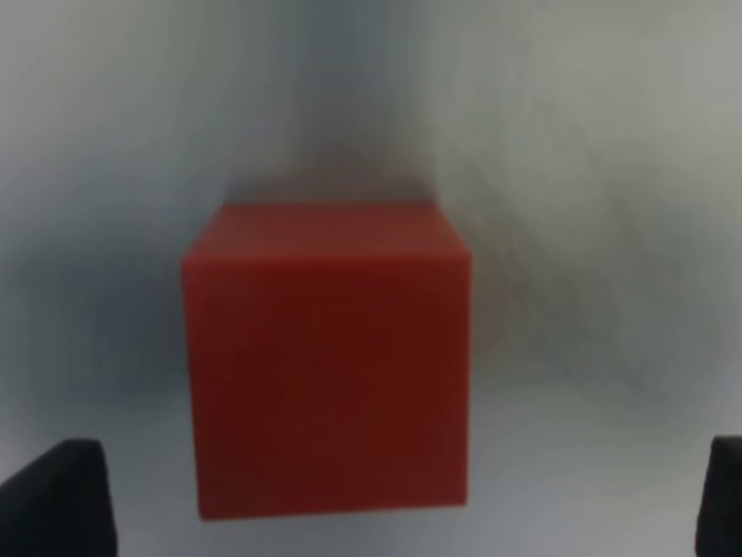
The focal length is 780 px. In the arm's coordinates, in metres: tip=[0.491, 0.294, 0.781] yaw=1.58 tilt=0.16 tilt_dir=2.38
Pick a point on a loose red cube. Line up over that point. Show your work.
Loose red cube: at (325, 359)
Going straight down, the gripper lands at: (417, 464)
Error right in the picture ≈ -0.014 m
Error up in the picture ≈ 0.020 m
Picture right, in the arm's axes = (cos(yaw), sin(yaw)) = (cos(1.58), sin(1.58)) = (-0.009, 1.000)
Picture up, in the arm's axes = (-sin(yaw), cos(yaw)) = (-1.000, -0.009)
Move = error right * picture right + error up * picture up = -0.014 * (-0.009, 1.000) + 0.020 * (-1.000, -0.009) = (-0.020, -0.014) m
Target = tip + move = (0.491, 0.294) + (-0.020, -0.014) = (0.471, 0.280) m
Length of the move = sqrt((-0.020)^2 + (-0.014)^2) = 0.024 m
Lined up already (within 0.02 m)? 0.024 >= 0.02, so no
